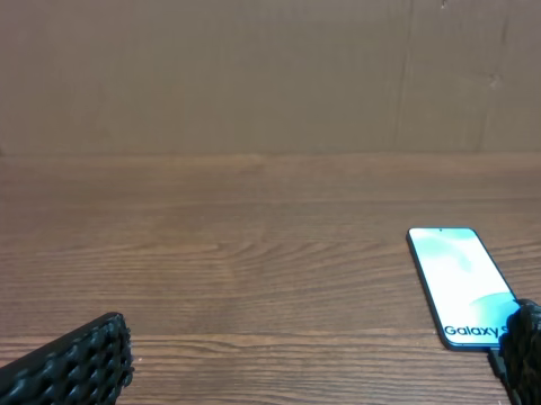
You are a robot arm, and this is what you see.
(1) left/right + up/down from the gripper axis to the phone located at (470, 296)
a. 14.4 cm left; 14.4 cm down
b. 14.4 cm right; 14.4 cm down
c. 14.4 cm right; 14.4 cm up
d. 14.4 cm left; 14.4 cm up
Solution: b. 14.4 cm right; 14.4 cm down
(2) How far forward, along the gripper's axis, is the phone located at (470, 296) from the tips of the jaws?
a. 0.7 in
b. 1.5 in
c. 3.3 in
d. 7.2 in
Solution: d. 7.2 in
